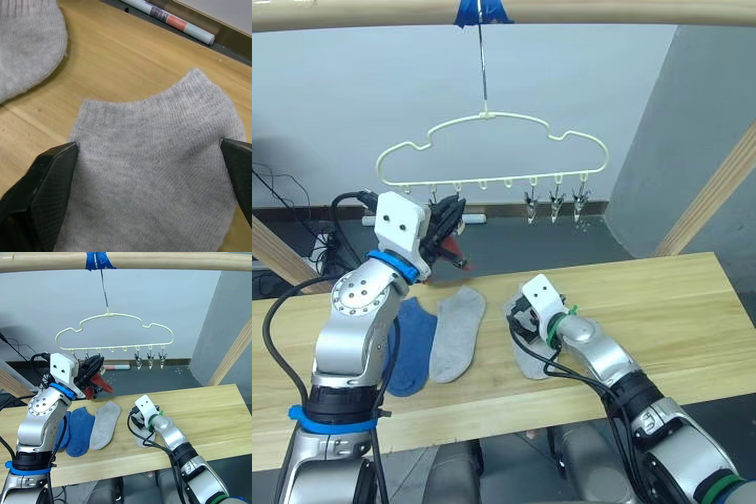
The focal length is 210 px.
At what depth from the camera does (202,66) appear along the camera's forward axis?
0.431ft

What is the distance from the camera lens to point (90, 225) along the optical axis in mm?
88

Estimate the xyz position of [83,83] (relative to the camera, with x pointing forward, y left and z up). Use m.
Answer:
(0.125, 0.026, 0.026)

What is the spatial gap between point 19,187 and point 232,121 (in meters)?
0.10

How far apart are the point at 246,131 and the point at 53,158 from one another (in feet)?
0.33

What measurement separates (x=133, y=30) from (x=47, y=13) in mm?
63

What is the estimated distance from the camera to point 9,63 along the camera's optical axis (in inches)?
5.00

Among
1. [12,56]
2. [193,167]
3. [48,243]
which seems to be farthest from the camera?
[12,56]

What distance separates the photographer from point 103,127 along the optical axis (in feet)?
0.36

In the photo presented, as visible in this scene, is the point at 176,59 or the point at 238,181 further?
the point at 176,59

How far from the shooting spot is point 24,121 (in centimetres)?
11.4

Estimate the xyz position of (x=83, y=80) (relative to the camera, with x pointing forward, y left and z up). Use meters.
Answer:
(0.126, 0.026, 0.028)

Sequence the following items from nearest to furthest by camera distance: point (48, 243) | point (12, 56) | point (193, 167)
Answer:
point (48, 243) → point (193, 167) → point (12, 56)

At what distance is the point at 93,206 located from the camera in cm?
9.0

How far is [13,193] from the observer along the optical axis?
62 mm

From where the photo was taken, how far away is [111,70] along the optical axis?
130 millimetres

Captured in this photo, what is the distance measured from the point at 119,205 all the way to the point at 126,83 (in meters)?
0.07

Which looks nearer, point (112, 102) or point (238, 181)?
point (238, 181)

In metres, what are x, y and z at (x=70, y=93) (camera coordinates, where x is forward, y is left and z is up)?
(0.122, 0.033, 0.019)

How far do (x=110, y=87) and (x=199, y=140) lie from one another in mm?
60

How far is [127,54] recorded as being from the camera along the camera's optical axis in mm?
136

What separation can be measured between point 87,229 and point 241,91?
11.6cm
